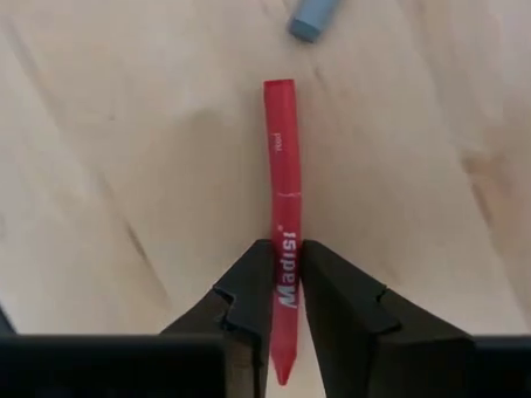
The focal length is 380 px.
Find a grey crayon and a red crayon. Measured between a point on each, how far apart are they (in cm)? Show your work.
Grey crayon: pixel (318, 6), depth ~ 8.6 cm
Red crayon: pixel (281, 176), depth ~ 9.1 cm
Offset in the image plane ~ 3.9 cm
Depth offset = 9.1 - 8.6 = 0.5 cm
Straight-line distance = sqrt(offset in the image plane**2 + depth offset**2) = sqrt(3.9**2 + 0.5**2) = 3.9 cm
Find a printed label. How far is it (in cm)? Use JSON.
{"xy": [285, 283], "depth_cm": 9.7}
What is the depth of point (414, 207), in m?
0.095
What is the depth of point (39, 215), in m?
0.105
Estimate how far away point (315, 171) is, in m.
0.096
